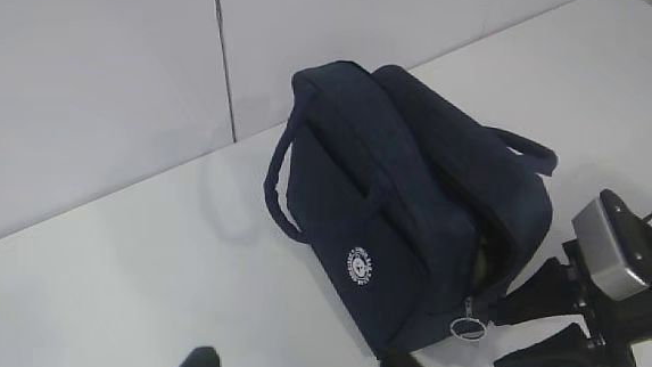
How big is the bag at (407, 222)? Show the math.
Physical size ≈ 21.5 cm
Edges: (276, 150), (512, 280)
Size in pixels = √((512 - 276)² + (280 - 150)²) = 269 px
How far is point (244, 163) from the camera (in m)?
0.651
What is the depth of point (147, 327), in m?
0.535
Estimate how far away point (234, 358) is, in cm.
51.5
